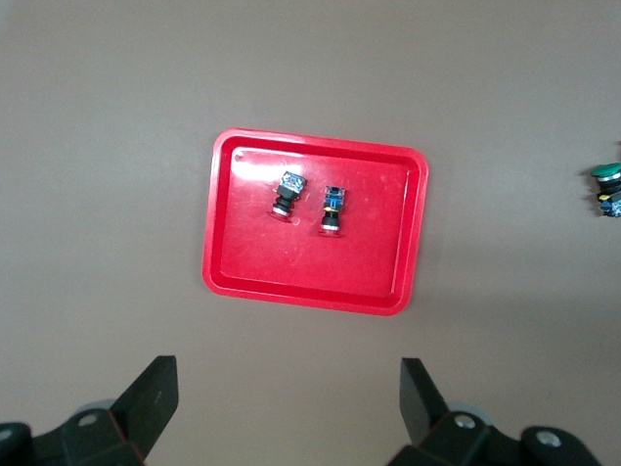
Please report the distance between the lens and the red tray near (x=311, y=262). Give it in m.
0.624 m
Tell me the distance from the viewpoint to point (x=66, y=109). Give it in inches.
24.3 in
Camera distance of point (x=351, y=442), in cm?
65.0 cm
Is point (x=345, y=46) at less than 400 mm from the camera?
no
